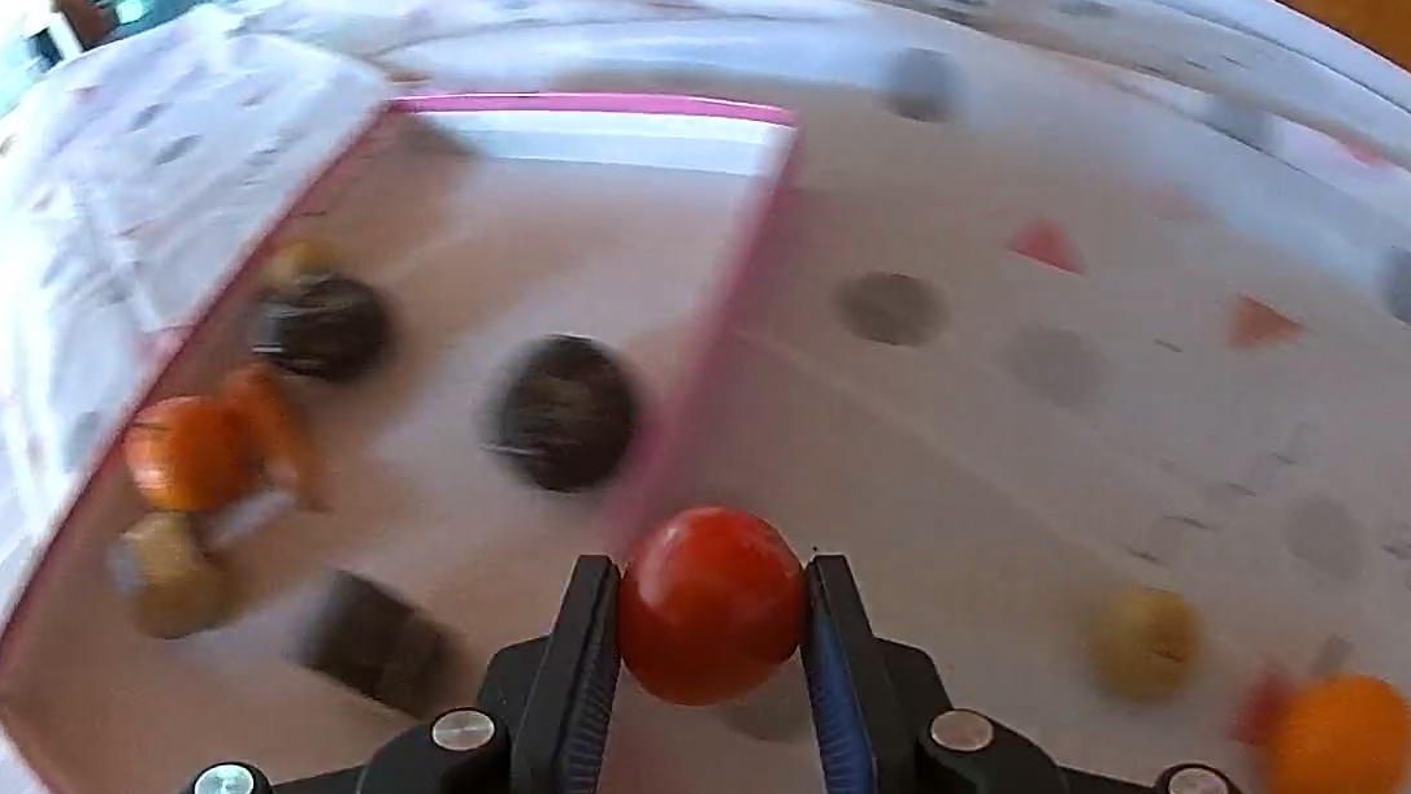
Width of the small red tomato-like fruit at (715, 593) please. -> 27 millimeters, roughly.
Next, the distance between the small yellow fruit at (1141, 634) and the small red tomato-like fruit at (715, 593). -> Close to 112 millimeters.
